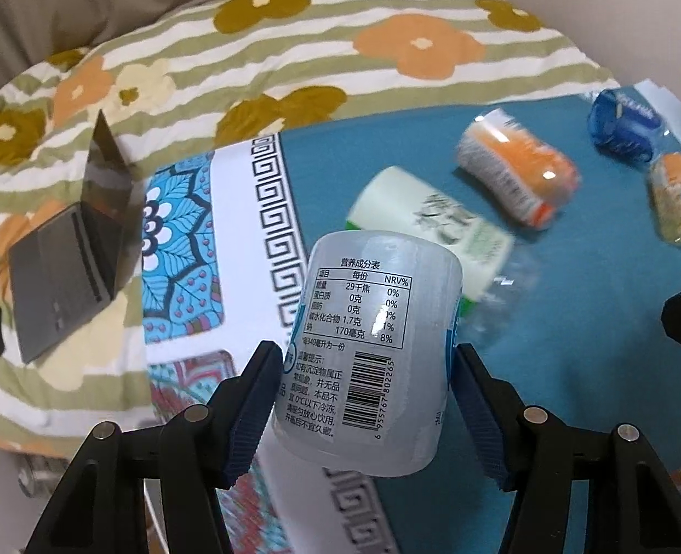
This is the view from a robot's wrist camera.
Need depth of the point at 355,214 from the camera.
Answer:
That's 7.0 inches.
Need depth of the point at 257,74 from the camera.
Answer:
That's 22.8 inches.
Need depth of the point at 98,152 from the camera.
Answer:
That's 17.9 inches.
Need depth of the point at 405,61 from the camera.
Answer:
That's 22.7 inches.
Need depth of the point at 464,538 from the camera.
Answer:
That's 6.1 inches.
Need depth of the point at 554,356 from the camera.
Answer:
That's 7.7 inches.
